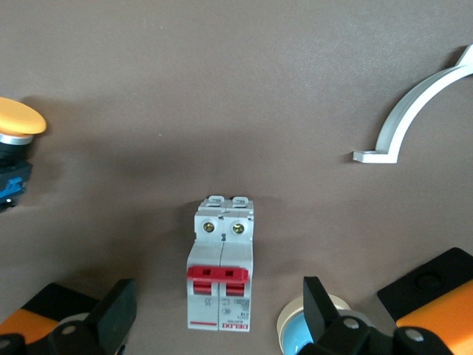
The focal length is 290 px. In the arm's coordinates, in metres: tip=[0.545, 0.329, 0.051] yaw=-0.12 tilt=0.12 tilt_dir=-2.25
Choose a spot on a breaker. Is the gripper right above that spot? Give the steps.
Breaker: at (220, 257)
Going straight down, the gripper lands at: (219, 282)
Offset right in the image ≈ 0.002 m
Offset up in the image ≈ 0.017 m
Image right, in the arm's axes = (cos(yaw), sin(yaw)) = (cos(-0.12), sin(-0.12)) = (0.993, -0.120)
Image up, in the arm's axes = (-sin(yaw), cos(yaw)) = (0.120, 0.993)
Move = offset right × image right + offset up × image up = 0.002 × (0.993, -0.120) + 0.017 × (0.120, 0.993) = (0.004, 0.017) m
New position = tip + move = (0.545, 0.329) + (0.004, 0.017) = (0.549, 0.346) m
Length of the move = √(0.004² + 0.017²) = 0.017 m
Lined up (within 0.02 m)? 0.017 < 0.02, so yes
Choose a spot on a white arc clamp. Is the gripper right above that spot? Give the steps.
White arc clamp: at (396, 125)
Going straight down, the gripper lands at: (219, 282)
Offset right in the image ≈ 0.109 m
Offset up in the image ≈ 0.087 m
Image right, in the arm's axes = (cos(yaw), sin(yaw)) = (cos(-0.12), sin(-0.12)) = (0.993, -0.120)
Image up, in the arm's axes = (-sin(yaw), cos(yaw)) = (0.120, 0.993)
Move = offset right × image right + offset up × image up = 0.109 × (0.993, -0.120) + 0.087 × (0.120, 0.993) = (0.119, 0.073) m
New position = tip + move = (0.545, 0.329) + (0.119, 0.073) = (0.664, 0.402) m
Length of the move = √(0.119² + 0.073²) = 0.140 m
Lined up (within 0.02 m)? 0.140 ≥ 0.02, so no
